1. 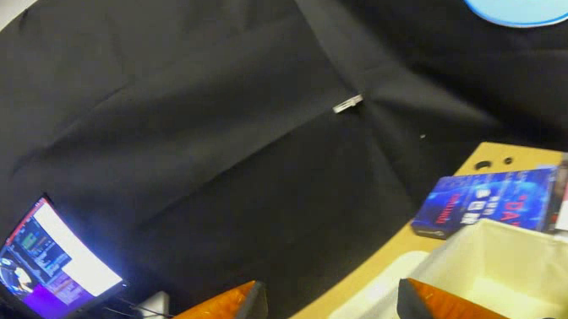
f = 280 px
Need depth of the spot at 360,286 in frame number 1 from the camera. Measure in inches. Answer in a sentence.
It's 18in away.

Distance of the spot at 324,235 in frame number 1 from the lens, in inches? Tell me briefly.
Roughly 36in from the viewpoint.

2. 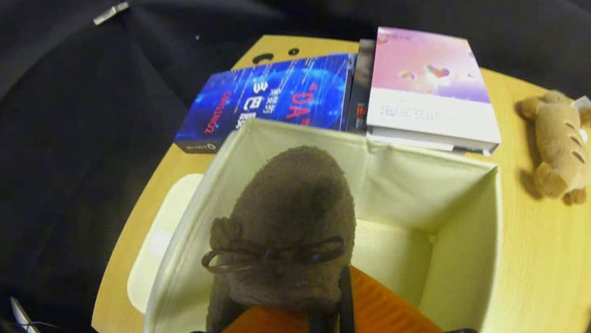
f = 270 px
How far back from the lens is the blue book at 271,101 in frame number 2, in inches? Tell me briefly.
Maybe 15in.

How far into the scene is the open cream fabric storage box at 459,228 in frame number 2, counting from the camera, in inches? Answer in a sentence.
It's roughly 8in from the lens.

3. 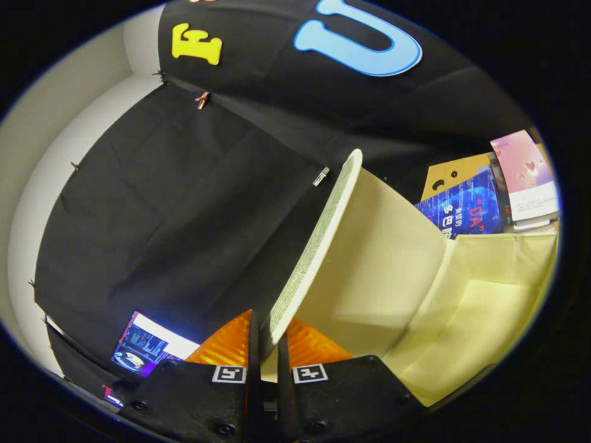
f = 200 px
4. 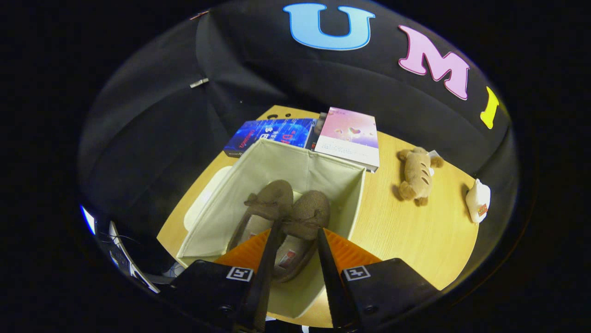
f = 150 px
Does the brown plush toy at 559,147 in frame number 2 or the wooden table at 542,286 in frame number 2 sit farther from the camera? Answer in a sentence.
The brown plush toy is farther.

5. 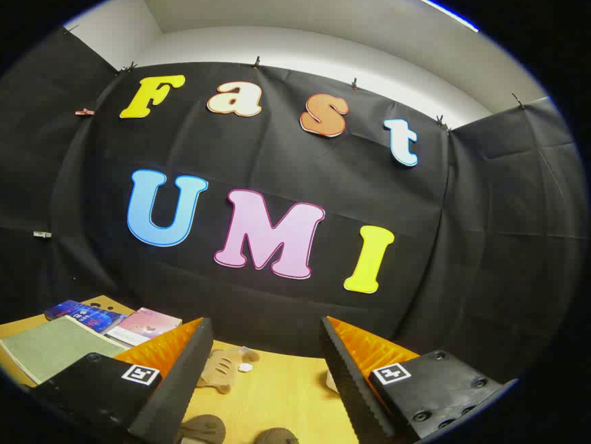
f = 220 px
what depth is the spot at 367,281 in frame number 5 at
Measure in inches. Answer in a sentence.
The camera is 31in from the spot at 367,281 in frame number 5.

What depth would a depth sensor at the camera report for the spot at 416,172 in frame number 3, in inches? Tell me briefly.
Around 28in.

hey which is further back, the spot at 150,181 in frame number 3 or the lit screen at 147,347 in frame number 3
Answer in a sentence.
The spot at 150,181 in frame number 3 is the more distant one.

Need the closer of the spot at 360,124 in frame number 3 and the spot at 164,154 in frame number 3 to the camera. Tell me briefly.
The spot at 360,124 in frame number 3, it seems.

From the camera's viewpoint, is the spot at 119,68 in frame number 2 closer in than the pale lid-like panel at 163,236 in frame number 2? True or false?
false

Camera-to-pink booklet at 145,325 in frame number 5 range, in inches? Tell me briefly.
19in.

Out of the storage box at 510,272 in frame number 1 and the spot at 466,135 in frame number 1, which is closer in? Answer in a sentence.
That's the storage box at 510,272 in frame number 1.

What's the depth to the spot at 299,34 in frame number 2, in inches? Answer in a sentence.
The depth is 24in.

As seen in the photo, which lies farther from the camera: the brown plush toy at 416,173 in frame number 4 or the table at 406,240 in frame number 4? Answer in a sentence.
The brown plush toy lies farther out.

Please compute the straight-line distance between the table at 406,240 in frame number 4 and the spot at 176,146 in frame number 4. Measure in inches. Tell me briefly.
roughly 41in

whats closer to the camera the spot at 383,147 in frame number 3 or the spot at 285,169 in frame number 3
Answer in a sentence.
It's the spot at 383,147 in frame number 3.

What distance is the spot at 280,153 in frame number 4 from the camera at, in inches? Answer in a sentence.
It's 11in away.

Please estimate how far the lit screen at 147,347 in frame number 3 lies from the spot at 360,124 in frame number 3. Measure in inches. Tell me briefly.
approx 52in

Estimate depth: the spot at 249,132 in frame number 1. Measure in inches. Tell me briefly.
Roughly 34in.

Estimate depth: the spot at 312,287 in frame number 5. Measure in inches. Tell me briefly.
30in or so.

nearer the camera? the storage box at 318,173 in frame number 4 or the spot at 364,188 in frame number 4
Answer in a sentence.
The closer one is the storage box at 318,173 in frame number 4.

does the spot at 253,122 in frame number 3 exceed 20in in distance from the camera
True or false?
true

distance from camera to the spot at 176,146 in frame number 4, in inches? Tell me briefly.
Approximately 24in.

